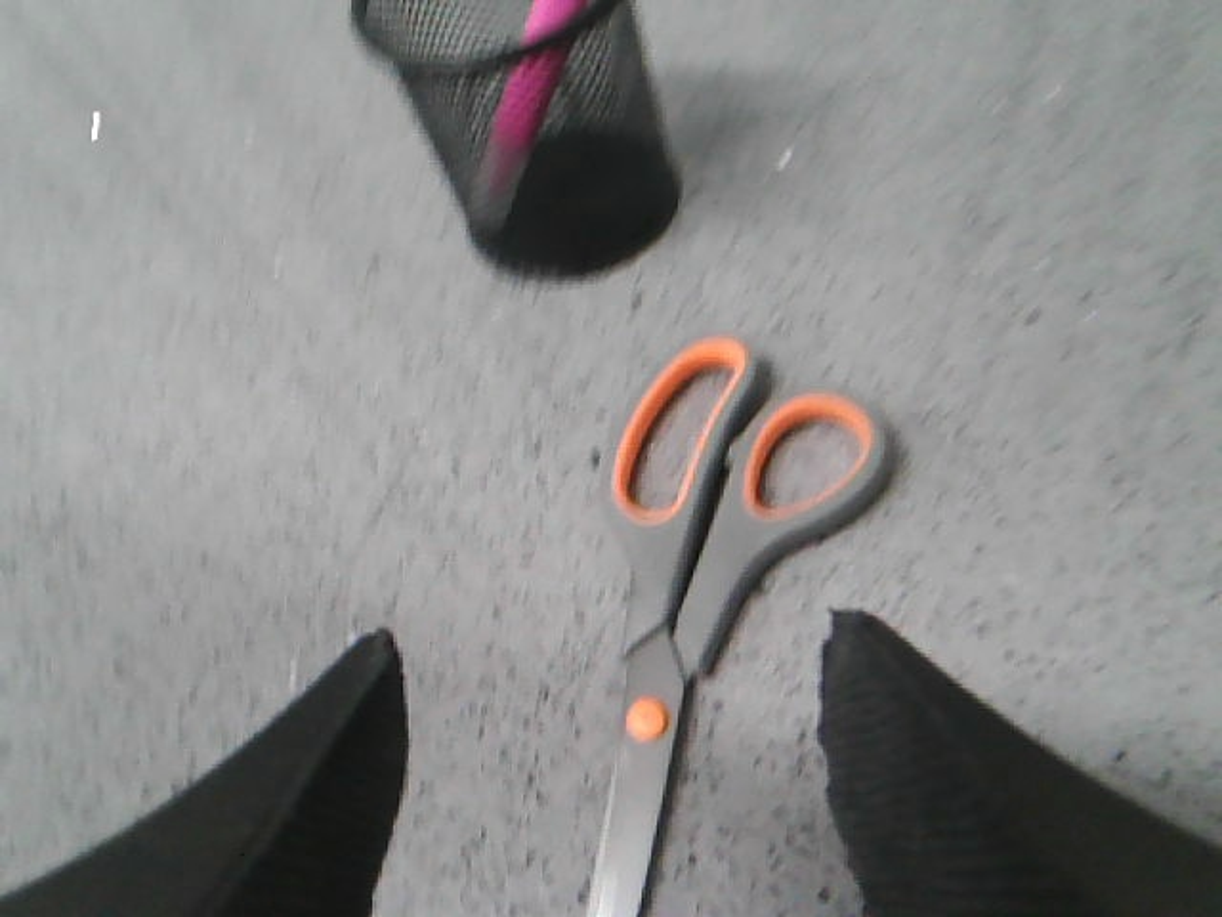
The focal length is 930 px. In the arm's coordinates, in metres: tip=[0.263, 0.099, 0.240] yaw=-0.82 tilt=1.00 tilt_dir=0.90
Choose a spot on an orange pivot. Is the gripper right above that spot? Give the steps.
Orange pivot: pixel (646, 721)
Spot straight below the gripper: (753, 882)
Offset right in the picture ≈ -0.021 m
Offset up in the picture ≈ 0.036 m
Picture right, in the arm's axes = (cos(yaw), sin(yaw)) = (cos(-0.82), sin(-0.82)) = (0.682, -0.731)
Picture up, in the arm's axes = (-sin(yaw), cos(yaw)) = (0.731, 0.682)
Move = offset right × picture right + offset up × picture up = -0.021 × (0.682, -0.731) + 0.036 × (0.731, 0.682) = (0.012, 0.040) m
Target = tip + move = (0.263, 0.099) + (0.012, 0.040) = (0.275, 0.139) m
Distance to move = √(0.012² + 0.040²) = 0.042 m
Lined up (within 0.02 m)? 0.042 ≥ 0.02, so no
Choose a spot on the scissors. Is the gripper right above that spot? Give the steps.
Scissors: pixel (701, 549)
Spot straight below the gripper: (753, 882)
Offset right in the picture ≈ -0.004 m
Offset up in the picture ≈ 0.083 m
Picture right, in the arm's axes = (cos(yaw), sin(yaw)) = (cos(-0.82), sin(-0.82)) = (0.682, -0.731)
Picture up, in the arm's axes = (-sin(yaw), cos(yaw)) = (0.731, 0.682)
Move = offset right × picture right + offset up × picture up = -0.004 × (0.682, -0.731) + 0.083 × (0.731, 0.682) = (0.058, 0.060) m
Target = tip + move = (0.263, 0.099) + (0.058, 0.060) = (0.321, 0.159) m
Distance to move = √(0.058² + 0.060²) = 0.083 m
Lined up (within 0.02 m)? 0.083 ≥ 0.02, so no
